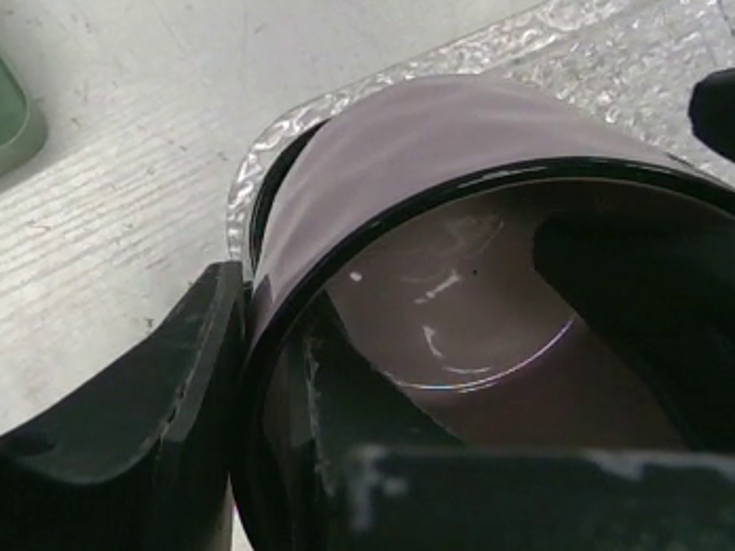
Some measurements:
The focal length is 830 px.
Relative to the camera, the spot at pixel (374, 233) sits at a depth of 10.7 cm.
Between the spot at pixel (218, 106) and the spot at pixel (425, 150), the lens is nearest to the spot at pixel (425, 150).
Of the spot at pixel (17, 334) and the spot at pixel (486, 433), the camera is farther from the spot at pixel (17, 334).
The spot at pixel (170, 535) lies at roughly 7.8 cm from the camera.
